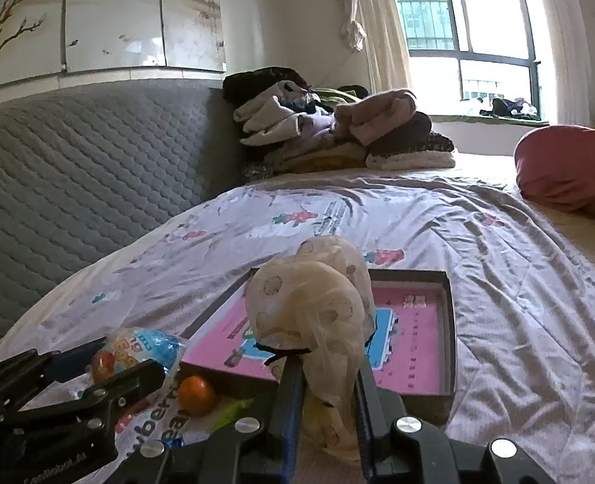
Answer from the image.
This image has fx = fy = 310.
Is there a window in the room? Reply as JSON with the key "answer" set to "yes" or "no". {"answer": "yes"}
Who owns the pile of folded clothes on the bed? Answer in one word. Unknown
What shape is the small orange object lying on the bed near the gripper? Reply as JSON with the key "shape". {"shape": "round"}
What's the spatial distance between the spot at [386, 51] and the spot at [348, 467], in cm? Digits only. 283.6
